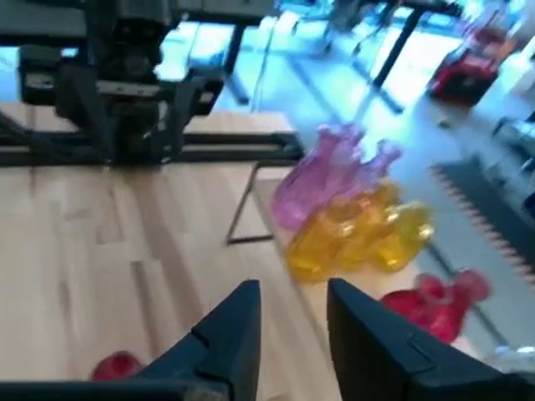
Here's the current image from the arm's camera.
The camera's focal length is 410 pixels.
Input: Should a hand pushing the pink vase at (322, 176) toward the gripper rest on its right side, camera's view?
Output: yes
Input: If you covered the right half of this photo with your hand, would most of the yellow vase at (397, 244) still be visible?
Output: no
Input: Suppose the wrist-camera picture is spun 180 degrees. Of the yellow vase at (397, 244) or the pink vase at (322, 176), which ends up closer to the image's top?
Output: the yellow vase
